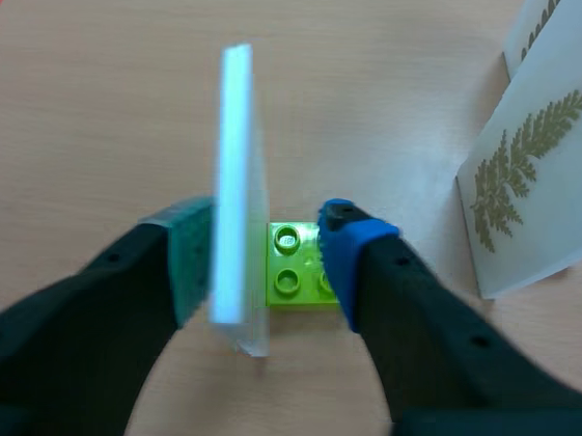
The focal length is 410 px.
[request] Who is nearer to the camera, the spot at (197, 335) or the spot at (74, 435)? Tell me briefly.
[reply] Pretty sure it's the spot at (74, 435).
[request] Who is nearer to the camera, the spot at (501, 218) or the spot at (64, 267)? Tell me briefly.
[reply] Pretty sure it's the spot at (501, 218).
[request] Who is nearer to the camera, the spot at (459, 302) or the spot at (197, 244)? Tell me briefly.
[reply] Pretty sure it's the spot at (459, 302).
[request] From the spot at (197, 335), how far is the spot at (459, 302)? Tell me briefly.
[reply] Estimated: 5.5 inches.
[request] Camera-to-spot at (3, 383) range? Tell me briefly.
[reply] Looks like 2.3 inches.
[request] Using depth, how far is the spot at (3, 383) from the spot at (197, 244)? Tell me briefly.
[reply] It's about 2.4 inches.
